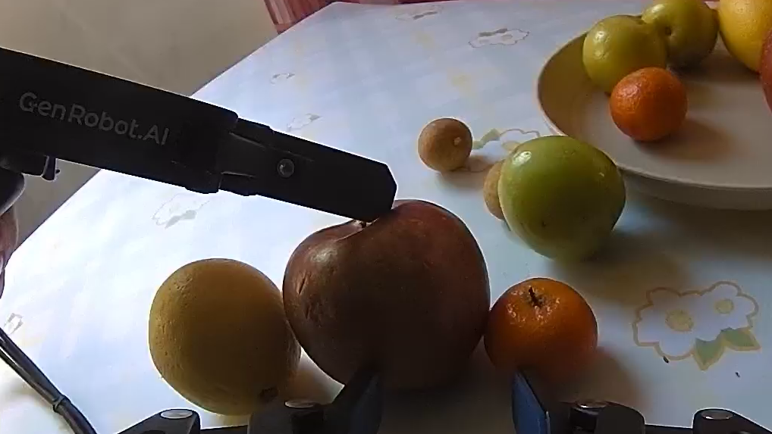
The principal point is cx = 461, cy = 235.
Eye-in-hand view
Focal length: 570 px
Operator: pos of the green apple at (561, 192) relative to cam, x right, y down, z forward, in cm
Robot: (4.0, -1.8, 19.4)
